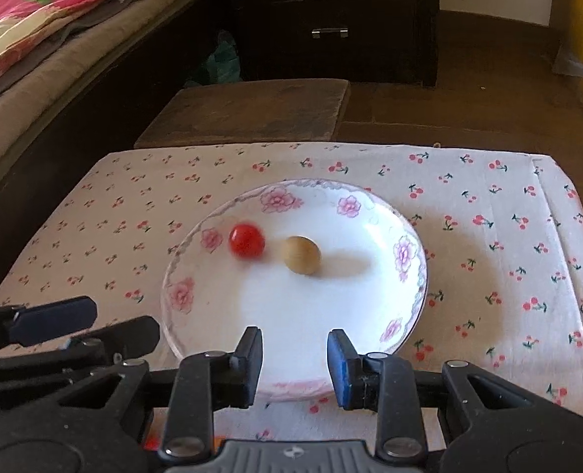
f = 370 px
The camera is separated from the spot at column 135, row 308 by 29.0 cm.
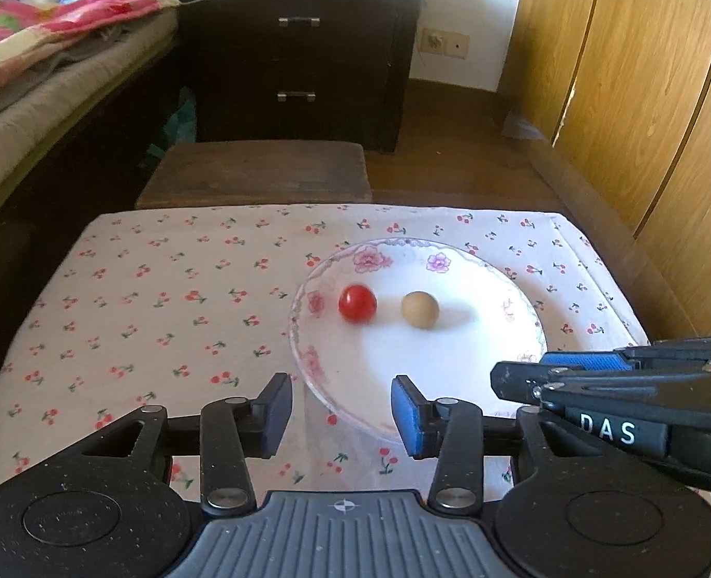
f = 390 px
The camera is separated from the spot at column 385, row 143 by 101.3 cm.
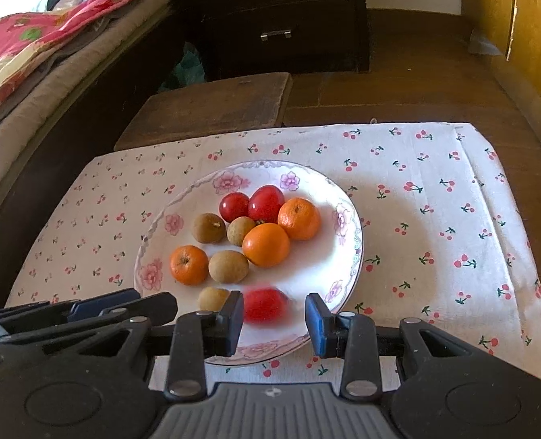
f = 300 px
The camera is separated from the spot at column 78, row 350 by 6.3 cm.
